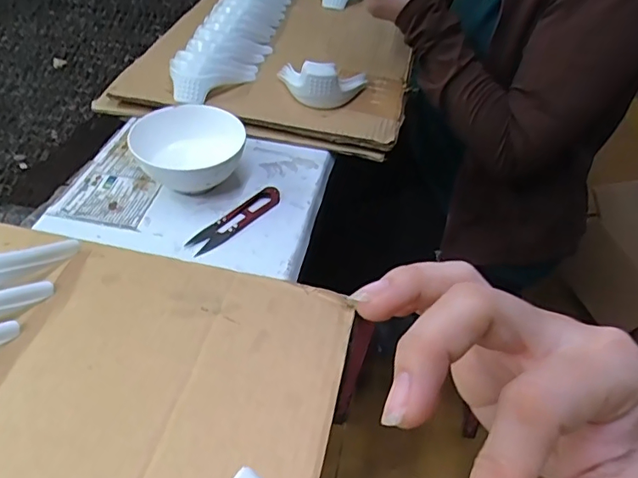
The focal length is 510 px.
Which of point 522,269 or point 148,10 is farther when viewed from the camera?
point 148,10

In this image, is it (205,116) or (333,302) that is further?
(205,116)

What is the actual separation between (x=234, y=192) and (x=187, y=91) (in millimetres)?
165

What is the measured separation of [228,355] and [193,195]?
25.1cm

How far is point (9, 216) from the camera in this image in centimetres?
55.6

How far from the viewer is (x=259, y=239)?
50.8 centimetres

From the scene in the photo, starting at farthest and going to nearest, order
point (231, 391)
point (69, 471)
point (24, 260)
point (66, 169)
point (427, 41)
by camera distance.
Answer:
point (66, 169) > point (427, 41) > point (24, 260) > point (231, 391) > point (69, 471)

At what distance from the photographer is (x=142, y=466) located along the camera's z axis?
0.290 m

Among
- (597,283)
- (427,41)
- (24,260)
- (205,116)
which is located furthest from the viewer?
(597,283)

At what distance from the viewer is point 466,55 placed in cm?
62.0

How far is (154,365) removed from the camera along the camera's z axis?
33.6 cm

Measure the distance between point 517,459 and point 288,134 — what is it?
1.739 feet

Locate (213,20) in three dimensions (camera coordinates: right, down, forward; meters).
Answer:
(-0.154, -0.319, 0.739)

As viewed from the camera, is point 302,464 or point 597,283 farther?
point 597,283

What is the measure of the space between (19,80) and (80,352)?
61.8cm

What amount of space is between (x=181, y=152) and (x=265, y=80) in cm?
18.7

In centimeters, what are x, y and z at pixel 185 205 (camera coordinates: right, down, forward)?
(-14.2, -3.6, 53.9)

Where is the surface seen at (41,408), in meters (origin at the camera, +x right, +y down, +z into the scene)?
(-0.170, 0.104, 0.310)

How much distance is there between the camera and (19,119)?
0.694 m

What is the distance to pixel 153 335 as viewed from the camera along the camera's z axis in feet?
1.153

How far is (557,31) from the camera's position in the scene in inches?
22.52

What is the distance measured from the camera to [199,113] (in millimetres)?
564

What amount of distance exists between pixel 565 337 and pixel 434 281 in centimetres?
4.6
